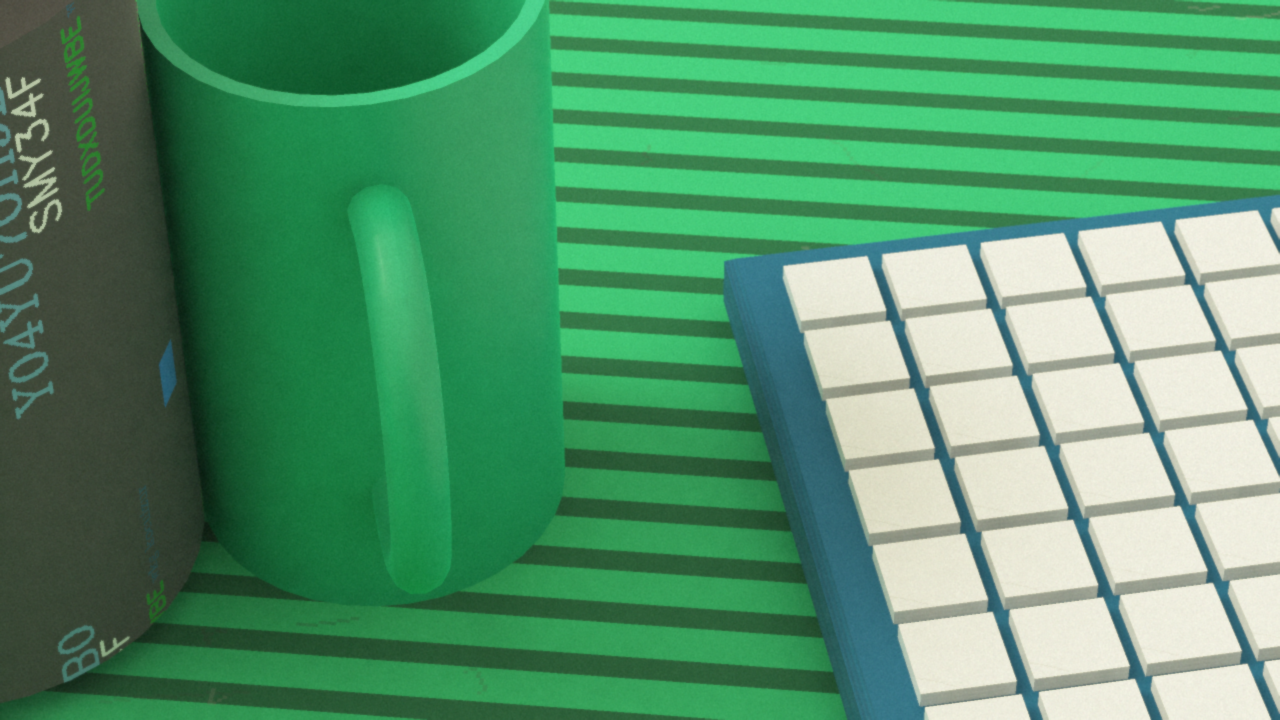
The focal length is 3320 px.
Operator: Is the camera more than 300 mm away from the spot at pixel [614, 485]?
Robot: Yes.
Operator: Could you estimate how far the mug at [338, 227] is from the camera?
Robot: 524 mm.
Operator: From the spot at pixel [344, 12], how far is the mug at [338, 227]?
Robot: 63 mm.
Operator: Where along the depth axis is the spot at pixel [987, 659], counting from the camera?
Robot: 545 mm.
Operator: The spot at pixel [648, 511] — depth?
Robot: 597 mm.
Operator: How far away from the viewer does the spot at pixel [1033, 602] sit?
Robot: 558 mm.
